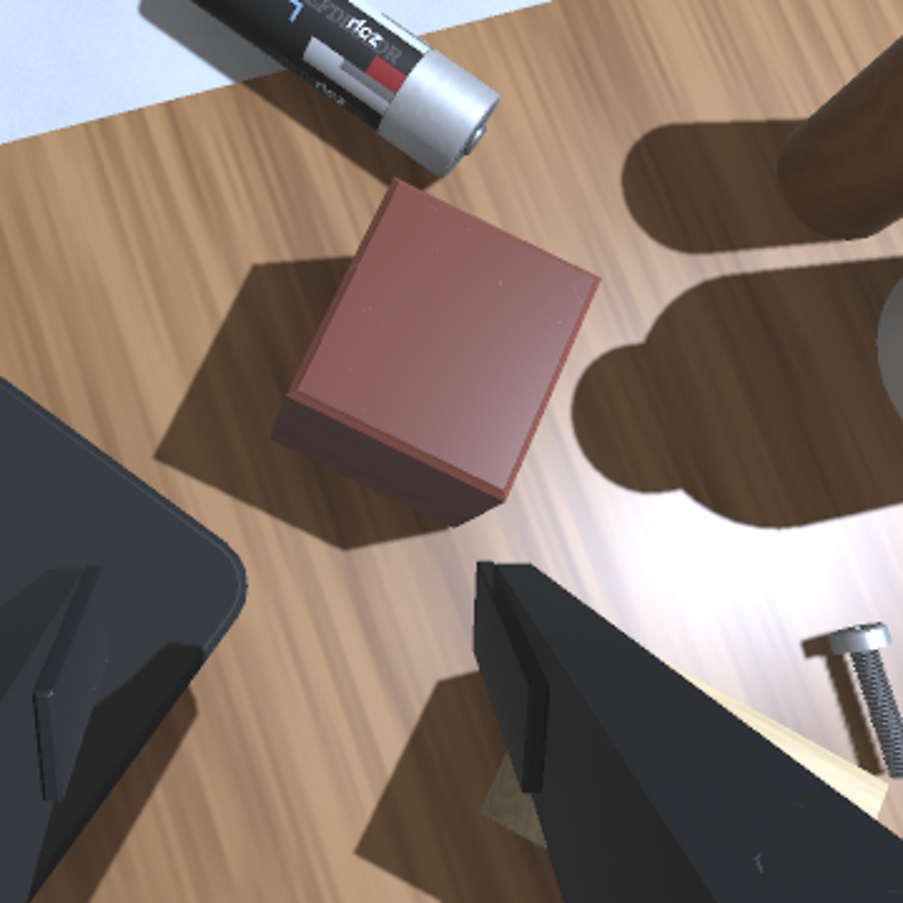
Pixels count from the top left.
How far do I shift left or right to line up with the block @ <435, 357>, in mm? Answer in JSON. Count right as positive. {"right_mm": 26}
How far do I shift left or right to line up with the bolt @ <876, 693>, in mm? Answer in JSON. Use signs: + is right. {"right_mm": 120}
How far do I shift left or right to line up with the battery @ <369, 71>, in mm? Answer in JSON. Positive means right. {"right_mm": 17}
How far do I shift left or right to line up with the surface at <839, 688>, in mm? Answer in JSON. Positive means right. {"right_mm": 116}
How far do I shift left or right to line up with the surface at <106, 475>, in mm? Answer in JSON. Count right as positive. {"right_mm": -36}
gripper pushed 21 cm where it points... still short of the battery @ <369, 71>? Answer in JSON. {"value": false}
